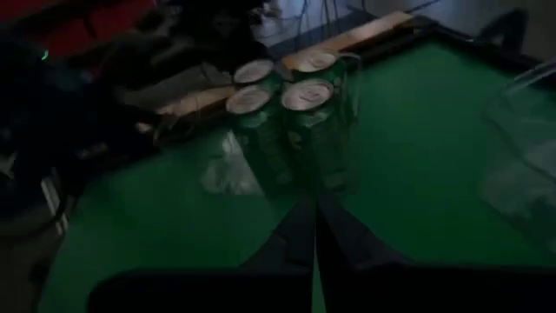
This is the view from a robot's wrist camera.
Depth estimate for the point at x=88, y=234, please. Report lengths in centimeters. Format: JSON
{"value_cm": 42}
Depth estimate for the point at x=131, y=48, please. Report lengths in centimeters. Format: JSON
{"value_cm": 28}
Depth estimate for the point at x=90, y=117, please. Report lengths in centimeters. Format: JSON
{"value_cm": 28}
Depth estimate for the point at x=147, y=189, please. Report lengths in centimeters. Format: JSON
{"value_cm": 46}
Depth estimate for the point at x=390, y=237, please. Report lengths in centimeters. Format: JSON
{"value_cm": 29}
